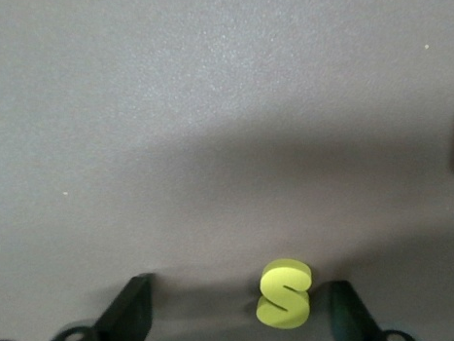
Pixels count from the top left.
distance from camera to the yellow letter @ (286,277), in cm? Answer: The camera is 14.2 centimeters from the yellow letter @ (286,277).
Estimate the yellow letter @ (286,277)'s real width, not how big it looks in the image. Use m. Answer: Close to 0.017 meters.
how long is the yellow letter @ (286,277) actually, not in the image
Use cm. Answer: Approximately 2.6 centimeters.
